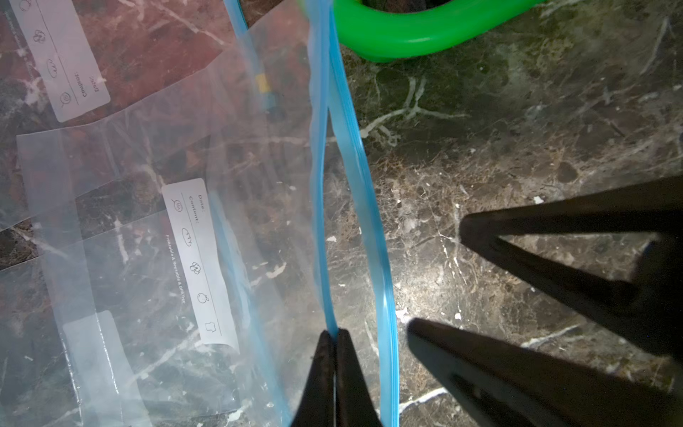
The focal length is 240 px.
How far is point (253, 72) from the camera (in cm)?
20.5
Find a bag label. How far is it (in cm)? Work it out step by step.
Pixel: (186, 199)
Opposite edges: (182, 181), (218, 343)
Apparent size = √((218 − 182)² + (343 − 181)²) = 166 px
True size ≈ 14.5 cm
Depth = focal length × true size ÷ apparent size = 240 × 14.5 ÷ 166 = 21.0 cm
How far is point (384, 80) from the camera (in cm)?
20.1
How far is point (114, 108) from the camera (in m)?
0.212
